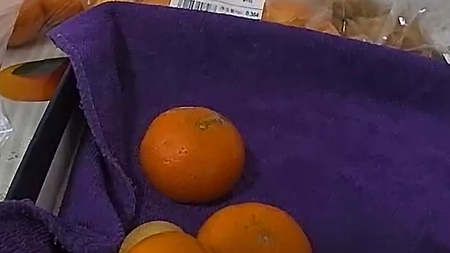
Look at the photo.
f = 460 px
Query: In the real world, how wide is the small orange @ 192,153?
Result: I'd estimate 1.6 inches.
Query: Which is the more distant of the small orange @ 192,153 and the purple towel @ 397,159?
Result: The purple towel is further away.
